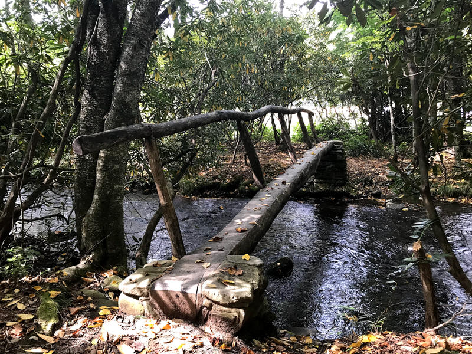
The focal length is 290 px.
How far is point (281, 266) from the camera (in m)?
4.10
